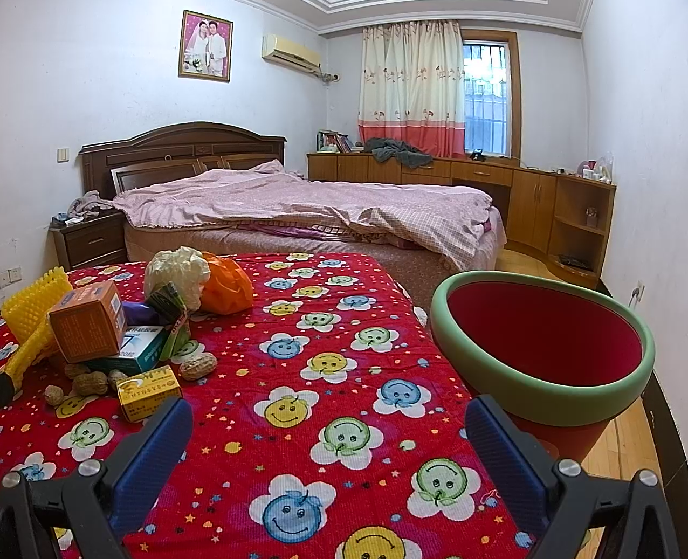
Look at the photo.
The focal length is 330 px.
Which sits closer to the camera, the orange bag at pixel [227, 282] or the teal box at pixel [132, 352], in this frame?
teal box
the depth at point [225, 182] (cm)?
225
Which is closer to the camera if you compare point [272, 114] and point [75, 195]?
point [75, 195]
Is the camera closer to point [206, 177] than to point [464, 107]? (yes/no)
Yes
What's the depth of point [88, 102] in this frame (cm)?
148
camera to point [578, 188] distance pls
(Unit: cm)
210
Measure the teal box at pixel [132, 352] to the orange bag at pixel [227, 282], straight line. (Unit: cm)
11
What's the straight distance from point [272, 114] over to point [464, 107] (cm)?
204
